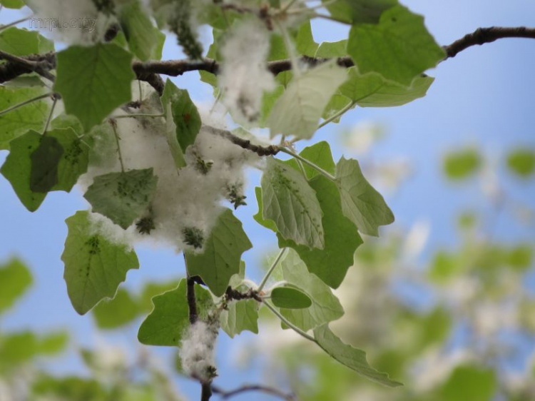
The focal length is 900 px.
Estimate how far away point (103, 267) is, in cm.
43.4
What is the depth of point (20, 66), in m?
0.40
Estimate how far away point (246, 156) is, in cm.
41.2
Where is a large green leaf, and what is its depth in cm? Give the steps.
Position in the image: (330, 221)
Edges: (317, 143), (334, 287)
Apparent size = √((334 - 317)² + (287 - 143)²) = 145 px
Actual size ≈ 6.9 cm
Depth = focal length × actual size / apparent size = 900 × 6.9 / 145 = 42.8 cm
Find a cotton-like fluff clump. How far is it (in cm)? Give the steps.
Position in the image: (174, 185)
Edges: (83, 176), (242, 183)
Apparent size = √((242 - 83)² + (183 - 176)²) = 159 px
Actual size ≈ 7.1 cm
Depth = focal length × actual size / apparent size = 900 × 7.1 / 159 = 40.2 cm
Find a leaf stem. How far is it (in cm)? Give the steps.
Position in the image: (308, 163)
Edges: (280, 148), (335, 179)
Apparent size = √((335 - 280)² + (179 - 148)²) = 63 px
Actual size ≈ 2.9 cm
Depth = focal length × actual size / apparent size = 900 × 2.9 / 63 = 41.4 cm
